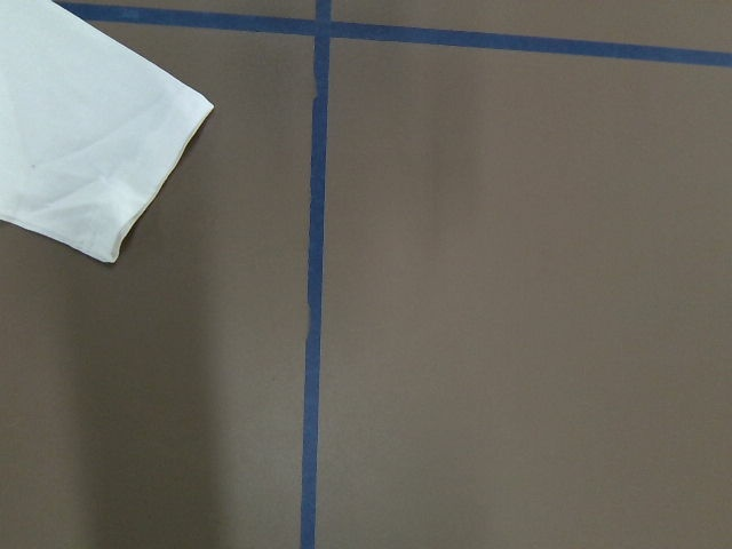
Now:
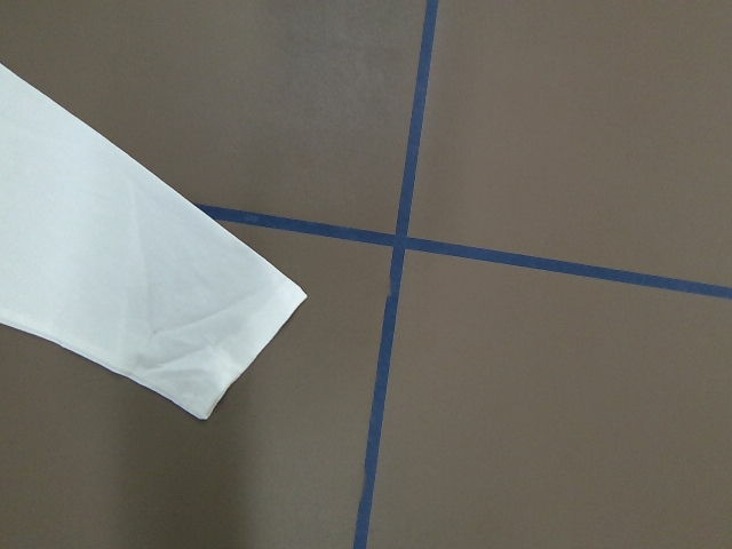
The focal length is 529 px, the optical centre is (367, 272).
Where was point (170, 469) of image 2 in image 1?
[81, 323]
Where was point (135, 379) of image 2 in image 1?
[20, 223]
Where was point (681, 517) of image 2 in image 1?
[675, 325]
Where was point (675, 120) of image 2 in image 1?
out of view
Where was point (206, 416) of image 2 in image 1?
[112, 259]
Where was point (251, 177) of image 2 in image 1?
out of view
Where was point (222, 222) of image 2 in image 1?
[94, 22]
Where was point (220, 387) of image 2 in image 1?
[121, 222]
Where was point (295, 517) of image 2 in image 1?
[234, 362]
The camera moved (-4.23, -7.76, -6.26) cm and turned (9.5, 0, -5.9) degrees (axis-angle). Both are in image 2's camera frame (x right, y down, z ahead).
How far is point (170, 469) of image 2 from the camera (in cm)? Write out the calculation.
Same point in image 1: (81, 323)
Lens distortion: small
Without the rotation = (81, 323) rotated by (-9.5, 0, 5.9) degrees = (65, 383)
Disparity in x = 65 - 170 = -105 px
Pixels from centre = 65 - 367 = -302 px
Depth = (focal length * move right - pixels from centre * move ahead) / disparity = (529 * (-4.23) - (-302) * (-6.26)) / (-105) = (-2237.67 - 1890.52) / (-105) = -4128.19 / (-105) = 39.3 cm
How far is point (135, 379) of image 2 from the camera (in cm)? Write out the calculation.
Same point in image 1: (20, 223)
Lens distortion: small
Without the rotation = (20, 223) rotated by (-9.5, 0, 5.9) degrees = (25, 276)
Disparity in x = 25 - 135 = -110 px
Pixels from centre = 25 - 367 = -342 px
Depth = (focal length * move right - pixels from centre * move ahead) / disparity = (529 * (-4.23) - (-342) * (-6.26)) / (-110) = (-2237.67 - 2140.92) / (-110) = -4378.59 / (-110) = 39.8 cm
